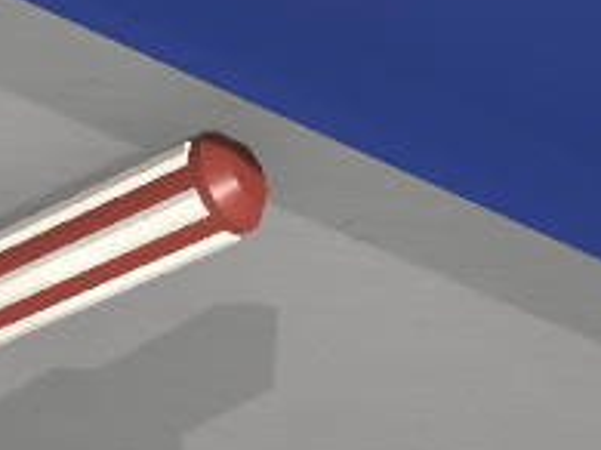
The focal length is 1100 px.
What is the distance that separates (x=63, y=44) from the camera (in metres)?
0.162

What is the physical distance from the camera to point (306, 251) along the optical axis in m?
0.184

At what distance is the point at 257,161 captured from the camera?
168 mm

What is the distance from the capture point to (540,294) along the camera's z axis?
18.5cm

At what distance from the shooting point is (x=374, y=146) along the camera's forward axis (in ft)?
0.475
